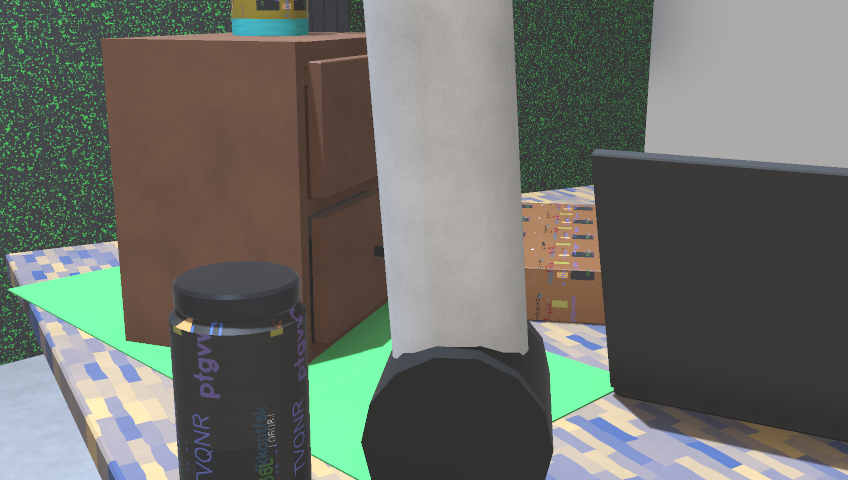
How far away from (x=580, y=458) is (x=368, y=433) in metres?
0.26

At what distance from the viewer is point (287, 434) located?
0.49m

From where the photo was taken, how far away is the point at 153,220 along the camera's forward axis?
2.482 ft

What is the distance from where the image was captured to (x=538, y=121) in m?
4.88

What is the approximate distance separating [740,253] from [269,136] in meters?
0.35

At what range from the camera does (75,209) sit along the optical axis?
10.415 feet

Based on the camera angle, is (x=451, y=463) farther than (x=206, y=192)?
No

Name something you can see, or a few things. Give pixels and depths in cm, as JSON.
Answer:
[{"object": "jar", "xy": [240, 373], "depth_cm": 47.0}]

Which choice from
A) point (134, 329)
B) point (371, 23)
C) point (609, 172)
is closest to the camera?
point (371, 23)

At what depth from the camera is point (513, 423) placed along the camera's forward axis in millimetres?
368

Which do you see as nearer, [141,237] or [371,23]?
[371,23]

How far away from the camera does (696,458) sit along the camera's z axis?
59.5 cm

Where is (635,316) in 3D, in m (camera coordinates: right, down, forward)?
(0.147, 0.053, 0.638)

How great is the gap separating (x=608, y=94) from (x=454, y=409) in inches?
201.18

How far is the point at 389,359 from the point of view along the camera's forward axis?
1.364 feet

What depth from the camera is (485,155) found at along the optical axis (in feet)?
1.19

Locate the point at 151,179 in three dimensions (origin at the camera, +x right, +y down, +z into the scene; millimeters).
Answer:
(-222, -49, 748)

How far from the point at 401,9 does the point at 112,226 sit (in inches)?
123.48
